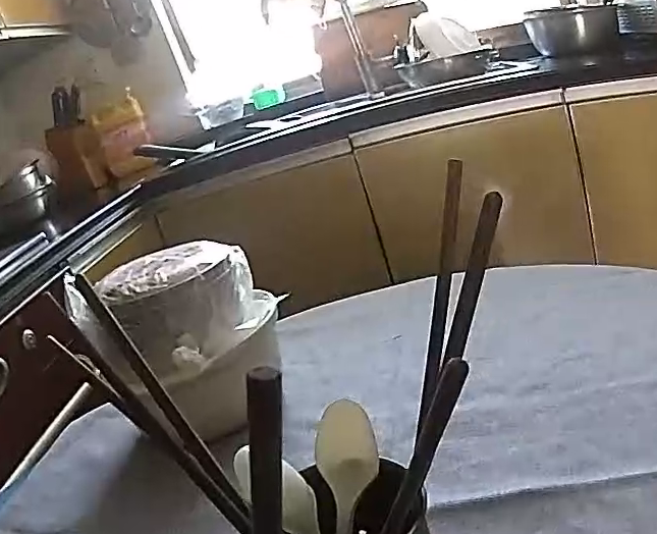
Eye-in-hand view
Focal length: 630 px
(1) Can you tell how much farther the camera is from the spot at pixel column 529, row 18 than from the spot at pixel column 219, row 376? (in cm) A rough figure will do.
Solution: 95 cm.
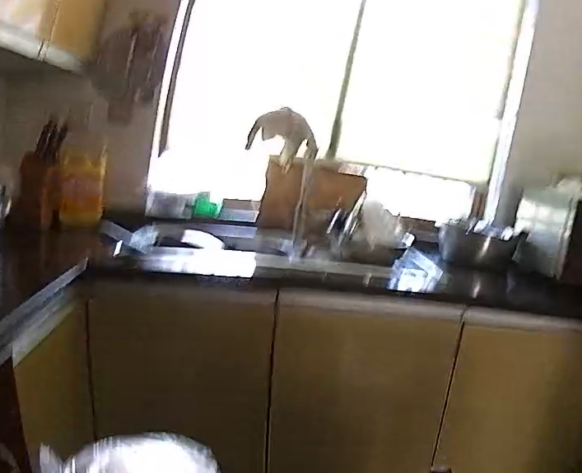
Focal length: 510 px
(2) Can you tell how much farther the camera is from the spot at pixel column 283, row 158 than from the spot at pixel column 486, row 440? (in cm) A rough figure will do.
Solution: 32 cm.
